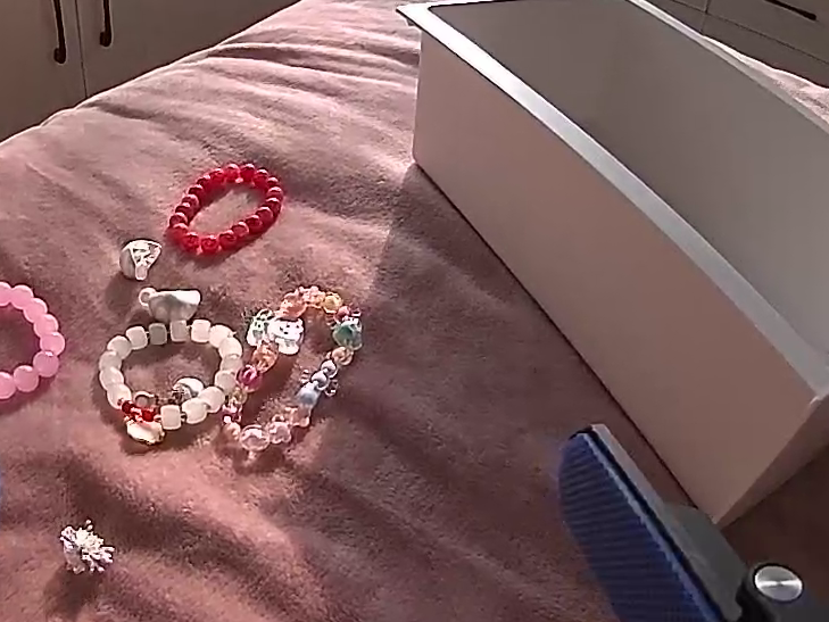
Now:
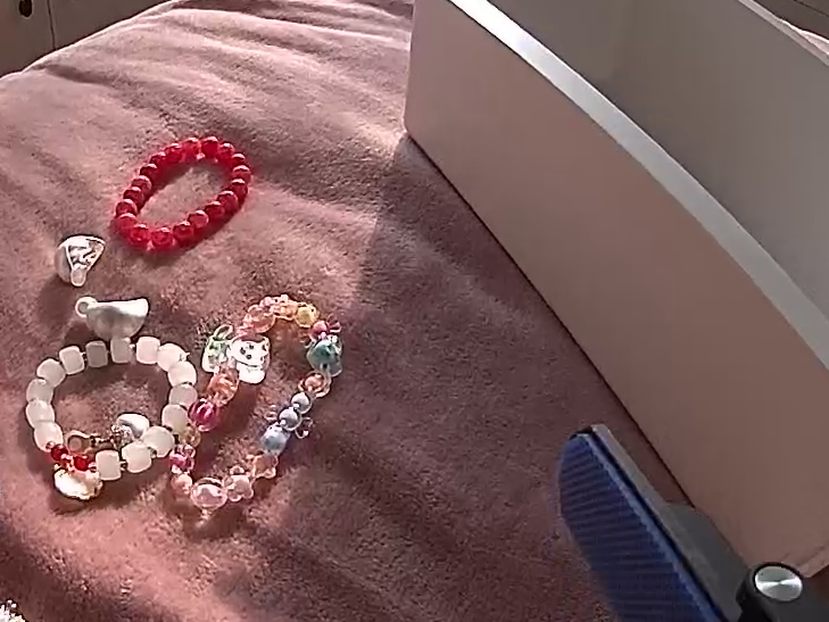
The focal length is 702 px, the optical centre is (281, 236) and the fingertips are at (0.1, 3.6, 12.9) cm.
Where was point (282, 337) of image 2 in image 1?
[313, 321]
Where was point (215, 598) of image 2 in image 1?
[261, 517]
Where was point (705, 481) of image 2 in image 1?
[669, 437]
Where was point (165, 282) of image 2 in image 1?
[213, 278]
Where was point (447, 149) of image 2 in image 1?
[448, 175]
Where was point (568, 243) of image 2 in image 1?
[546, 243]
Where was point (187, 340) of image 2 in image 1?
[233, 322]
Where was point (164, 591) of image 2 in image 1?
[219, 511]
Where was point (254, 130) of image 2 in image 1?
[285, 159]
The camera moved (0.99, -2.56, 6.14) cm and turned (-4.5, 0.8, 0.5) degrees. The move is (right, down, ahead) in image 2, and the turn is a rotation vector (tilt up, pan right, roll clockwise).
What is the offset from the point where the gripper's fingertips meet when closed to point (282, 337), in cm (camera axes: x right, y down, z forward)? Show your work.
Same point in image 1: (313, 321)
Lens distortion: small
Without the rotation = (313, 321) rotated by (4.5, -0.8, -0.5) degrees = (304, 265)
Parallax in y = 265 − 337 = -72 px
Pixels from centre = 265 − 236 = 29 px
Depth = (focal length × move down − pixels from centre × move ahead) / parallax = (702 × (-2.56) − 29 × 6.14) / (-72) = (-1797.12 − 178.06) / (-72) = -1975.18 / (-72) = 27.4 cm
Right of the camera = (x − centre x) × depth / focal length = (282 − 281) × 27.4 / 702 = 0.0 cm
Down from the camera = (y − centre y) × depth / focal length = (337 − 236) × 27.4 / 702 = 3.9 cm
From the fingertips = (right, down, depth) − fingertips = (0.0, 3.9, 27.4) − (0.1, 3.6, 12.9) = (-0.1, 0.3, 14.5) cm
Would the fingertips close on that exact spot? no
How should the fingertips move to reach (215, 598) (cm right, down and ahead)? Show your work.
Same point in image 1: (261, 517)
Lens distortion: too large to triangulate
Depth by eye ≈ 19.5 cm
Right of the camera ≈ -2.0 cm
Down from the camera ≈ 11.2 cm
From the fingertips = (right, down, depth) − fingertips = (-2.0, 11.2, 19.5) − (0.1, 3.6, 12.9) = (-2.1, 7.6, 6.6) cm
Would the fingertips close on that exact spot? no
